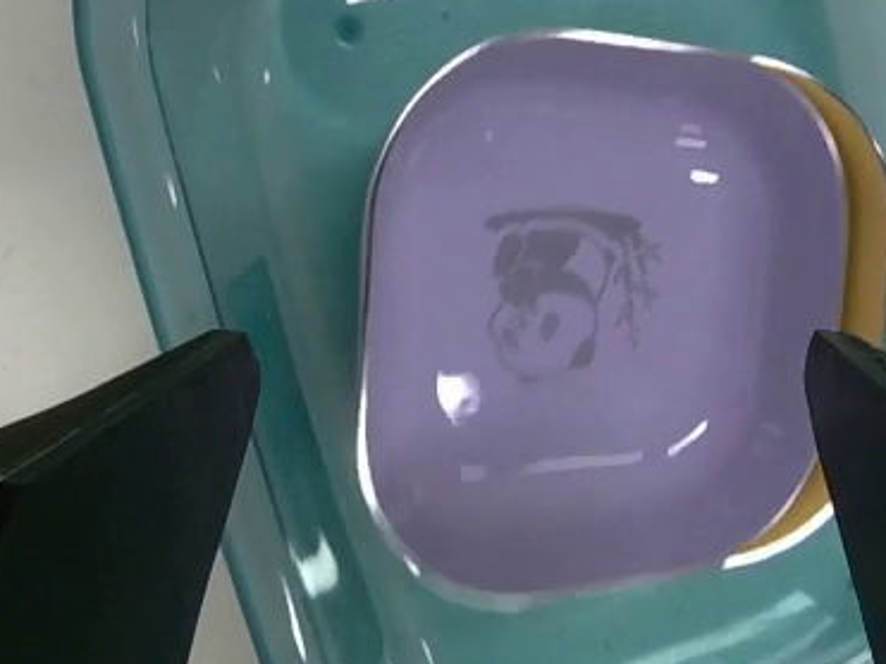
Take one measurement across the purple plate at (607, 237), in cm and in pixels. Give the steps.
Actual size ~ 14.5 cm
Edges: (585, 588), (620, 39)
Apparent size = sqrt((620 - 585)**2 + (588 - 39)**2) = 550 px
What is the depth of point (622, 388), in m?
0.280
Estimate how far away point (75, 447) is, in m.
0.096
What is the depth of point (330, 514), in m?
0.270
